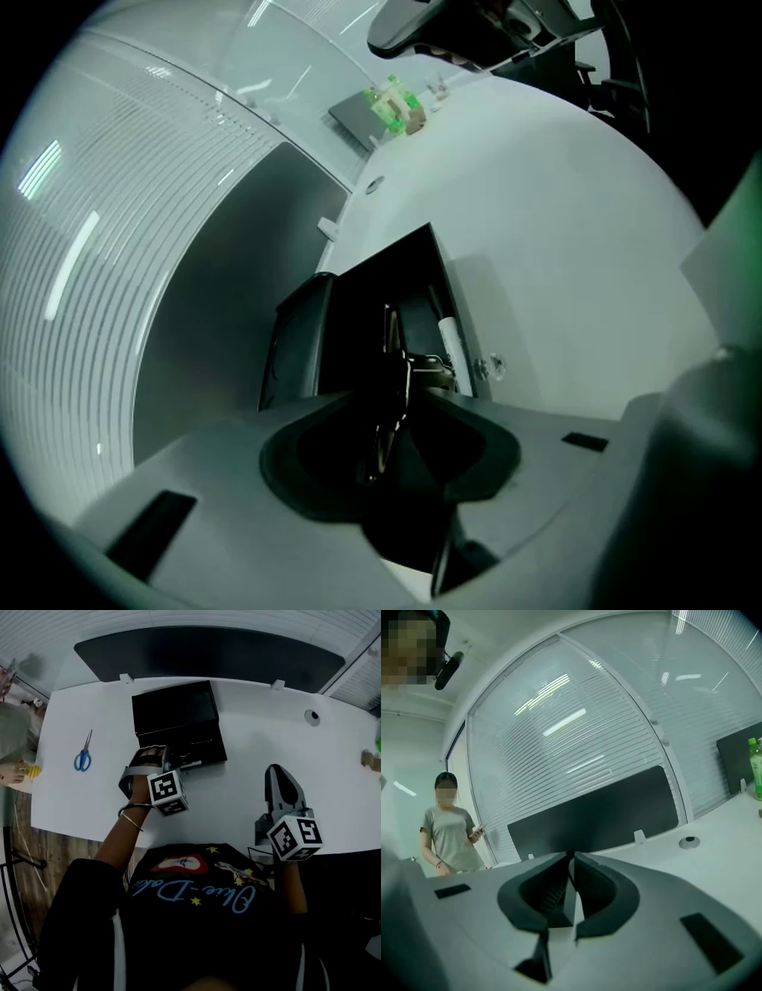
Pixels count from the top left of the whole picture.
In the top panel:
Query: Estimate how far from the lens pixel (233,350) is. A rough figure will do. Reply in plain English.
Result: Close to 24 centimetres.
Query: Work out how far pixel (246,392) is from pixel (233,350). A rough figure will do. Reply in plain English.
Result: Around 7 centimetres.
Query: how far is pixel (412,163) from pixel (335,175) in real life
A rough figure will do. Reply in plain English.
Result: Estimated: 26 centimetres.
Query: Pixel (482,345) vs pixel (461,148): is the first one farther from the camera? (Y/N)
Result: N.
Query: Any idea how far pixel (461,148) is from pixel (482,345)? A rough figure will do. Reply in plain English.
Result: Straight line: 36 centimetres.
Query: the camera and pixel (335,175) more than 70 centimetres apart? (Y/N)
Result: N.
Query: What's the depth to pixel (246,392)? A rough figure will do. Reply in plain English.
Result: About 24 centimetres.
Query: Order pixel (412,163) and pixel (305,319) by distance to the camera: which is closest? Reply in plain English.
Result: Should be pixel (305,319).
